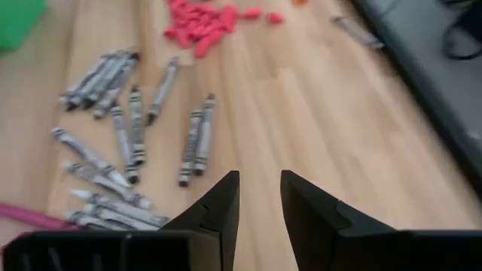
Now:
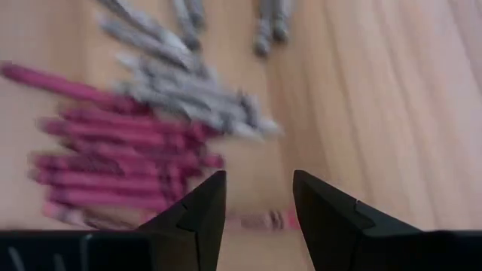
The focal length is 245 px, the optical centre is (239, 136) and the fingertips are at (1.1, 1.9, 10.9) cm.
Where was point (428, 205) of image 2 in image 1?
out of view
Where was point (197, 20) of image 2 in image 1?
[139, 163]
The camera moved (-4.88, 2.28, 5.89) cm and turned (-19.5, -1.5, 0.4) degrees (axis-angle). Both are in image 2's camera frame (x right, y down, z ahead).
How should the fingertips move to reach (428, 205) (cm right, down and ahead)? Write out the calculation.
Match in image 1: out of view, so can't triangulate
Estimated depth: about 14.9 cm
Right of the camera = (x - centre x) * depth / focal length = (428 - 239) * 14.9 / 245 = 11.5 cm
Down from the camera = (y - centre y) * depth / focal length = (205 - 136) * 14.9 / 245 = 4.2 cm
From the fingertips = (right, down, depth) - fingertips = (11.5, 4.2, 14.9) - (1.1, 1.9, 10.9) = (10.4, 2.3, 4.0) cm
If I closed now, would that point be between the fingertips? no
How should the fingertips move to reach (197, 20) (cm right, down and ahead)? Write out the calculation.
Match in image 1: (139, 163)
Lens distortion: small
With the camera's turn undone = (139, 163) rotated by (19.5, 1.5, -0.4) degrees = (144, 79)
Shift in y = 79 - 20 = 59 px
Pixels from centre = 79 - 136 = -57 px
Depth = (focal length * move down - pixels from centre * move ahead) / shift = (245 * 2.28 - (-57) * 5.89) / 59 = (558.6 - (-335.73)) / 59 = 894.33 / 59 = 15.2 cm
Right of the camera = (x - centre x) * depth / focal length = (197 - 239) * 15.2 / 245 = -2.6 cm
Down from the camera = (y - centre y) * depth / focal length = (20 - 136) * 15.2 / 245 = -7.2 cm
From the fingertips = (right, down, depth) - fingertips = (-2.6, -7.2, 15.2) - (1.1, 1.9, 10.9) = (-3.7, -9.1, 4.3) cm
If I closed now, would that point be between the fingertips? no
